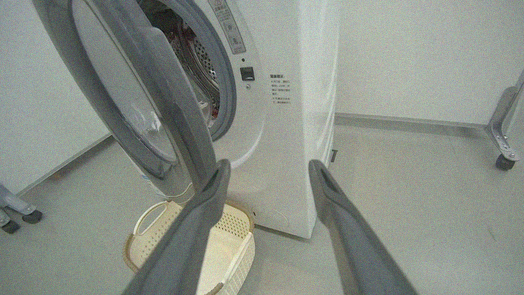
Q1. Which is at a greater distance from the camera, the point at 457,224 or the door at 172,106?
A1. the point at 457,224

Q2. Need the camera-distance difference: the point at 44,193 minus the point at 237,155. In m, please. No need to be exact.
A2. 0.48 metres

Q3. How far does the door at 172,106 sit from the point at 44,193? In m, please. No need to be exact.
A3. 1.22 metres

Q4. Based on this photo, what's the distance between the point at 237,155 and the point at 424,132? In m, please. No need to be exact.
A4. 0.89 metres

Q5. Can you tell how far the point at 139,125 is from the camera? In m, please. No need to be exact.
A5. 0.49 metres

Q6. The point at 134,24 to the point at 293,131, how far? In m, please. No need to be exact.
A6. 0.25 metres

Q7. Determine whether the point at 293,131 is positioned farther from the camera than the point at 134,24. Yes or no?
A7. yes

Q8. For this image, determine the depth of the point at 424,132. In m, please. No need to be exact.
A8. 0.88 metres

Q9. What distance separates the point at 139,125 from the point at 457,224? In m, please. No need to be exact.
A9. 0.89 metres

